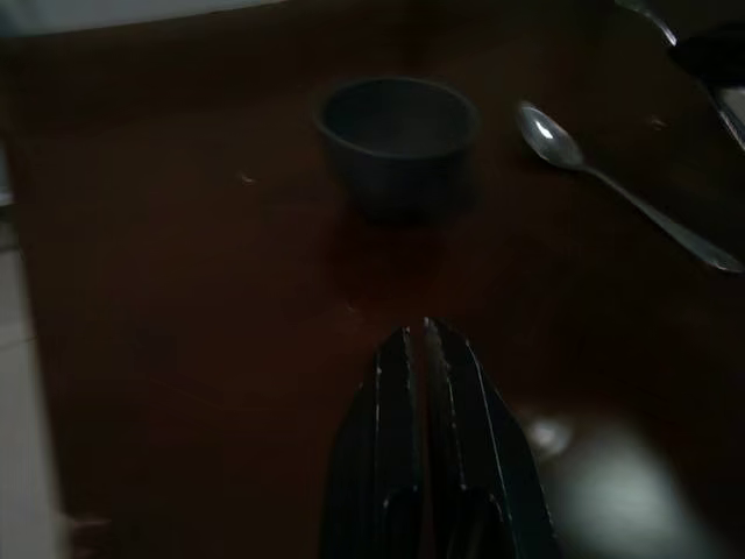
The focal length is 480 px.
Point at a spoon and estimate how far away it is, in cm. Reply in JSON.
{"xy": [550, 140], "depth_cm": 38.9}
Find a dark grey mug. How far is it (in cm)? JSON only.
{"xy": [399, 134], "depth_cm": 34.1}
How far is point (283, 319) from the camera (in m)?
0.277
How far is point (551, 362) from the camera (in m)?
0.264
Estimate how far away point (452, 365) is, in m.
0.084
